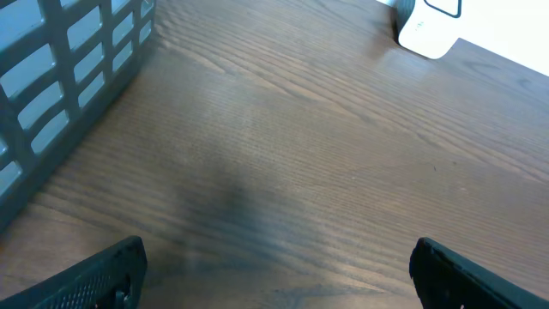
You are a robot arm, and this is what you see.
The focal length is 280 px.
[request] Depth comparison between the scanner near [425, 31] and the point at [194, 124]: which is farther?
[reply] The scanner near [425, 31]
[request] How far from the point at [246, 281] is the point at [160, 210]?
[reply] 3.0 in
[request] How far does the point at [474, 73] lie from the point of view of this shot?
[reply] 19.8 in
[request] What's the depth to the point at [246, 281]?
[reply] 7.4 in
